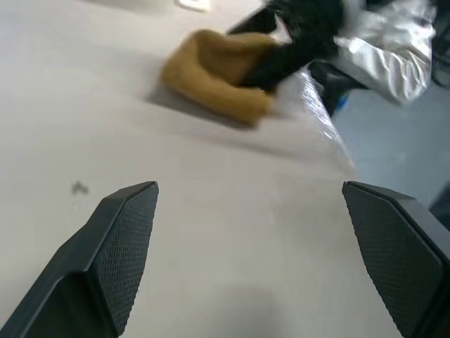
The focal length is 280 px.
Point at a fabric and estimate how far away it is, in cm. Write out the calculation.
Position in the image: (211, 63)
Edge pixels: (209, 108), (237, 35)
Apparent size = sqrt((237 - 209)**2 + (108 - 35)**2) = 78 px
Real size ~ 5.7 cm
Distance from the camera = focal length * real size / apparent size = 280 * 5.7 / 78 = 20.5 cm
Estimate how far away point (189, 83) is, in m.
0.193
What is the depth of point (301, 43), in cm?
20.4
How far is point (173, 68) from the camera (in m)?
0.192
